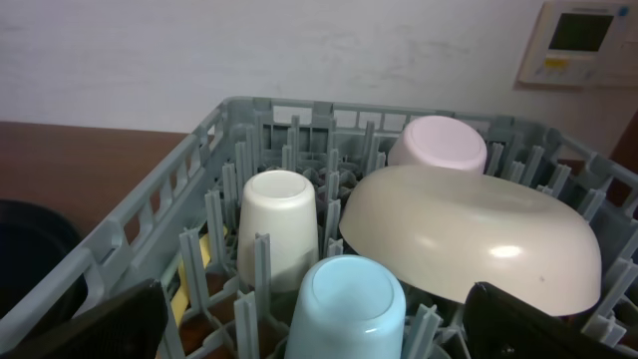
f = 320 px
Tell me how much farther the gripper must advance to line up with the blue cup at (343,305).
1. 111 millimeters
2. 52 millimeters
2
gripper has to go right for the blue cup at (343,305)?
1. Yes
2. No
1
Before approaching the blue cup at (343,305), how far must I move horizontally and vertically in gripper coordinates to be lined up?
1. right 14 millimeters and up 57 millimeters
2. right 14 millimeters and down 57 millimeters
2
